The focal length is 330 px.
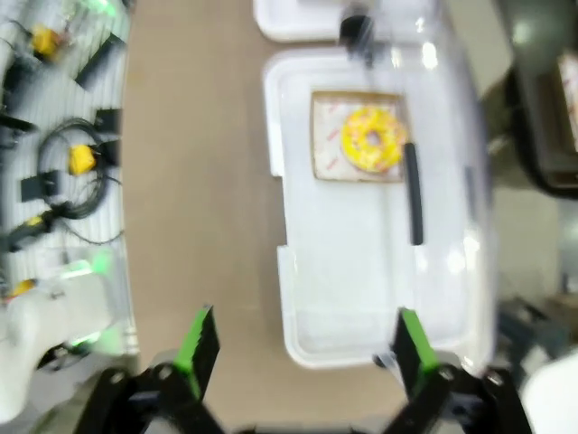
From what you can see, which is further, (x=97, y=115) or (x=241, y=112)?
(x=97, y=115)

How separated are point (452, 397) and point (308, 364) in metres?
0.40

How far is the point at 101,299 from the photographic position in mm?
603

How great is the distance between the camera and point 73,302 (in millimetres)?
512

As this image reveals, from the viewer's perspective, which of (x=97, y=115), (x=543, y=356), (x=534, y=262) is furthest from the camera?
(x=534, y=262)

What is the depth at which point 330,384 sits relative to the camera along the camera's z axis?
1.585 feet

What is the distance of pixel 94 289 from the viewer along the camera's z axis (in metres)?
0.59

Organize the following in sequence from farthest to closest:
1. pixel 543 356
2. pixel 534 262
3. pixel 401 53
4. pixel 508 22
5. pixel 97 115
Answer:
pixel 534 262, pixel 97 115, pixel 543 356, pixel 401 53, pixel 508 22

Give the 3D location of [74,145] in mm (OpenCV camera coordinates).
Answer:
(-503, -186, 635)

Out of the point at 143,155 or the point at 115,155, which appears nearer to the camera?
the point at 143,155

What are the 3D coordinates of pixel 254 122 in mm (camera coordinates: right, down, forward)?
(-54, -157, 484)

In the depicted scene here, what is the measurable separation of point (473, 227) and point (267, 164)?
0.34 m

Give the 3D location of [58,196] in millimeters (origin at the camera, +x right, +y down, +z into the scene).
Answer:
(-545, -66, 635)

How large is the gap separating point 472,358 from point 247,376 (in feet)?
1.26

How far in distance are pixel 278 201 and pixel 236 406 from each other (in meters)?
0.35

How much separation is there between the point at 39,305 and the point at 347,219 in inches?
20.70

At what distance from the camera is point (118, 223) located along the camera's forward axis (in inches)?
25.29

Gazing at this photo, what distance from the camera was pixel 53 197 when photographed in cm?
63.1

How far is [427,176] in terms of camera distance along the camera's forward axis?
46.9 cm

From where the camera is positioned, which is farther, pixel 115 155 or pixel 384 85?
pixel 115 155

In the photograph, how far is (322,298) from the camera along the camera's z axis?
1.556 ft

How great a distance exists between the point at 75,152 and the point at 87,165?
0.156 ft

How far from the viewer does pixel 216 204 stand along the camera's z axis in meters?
0.49
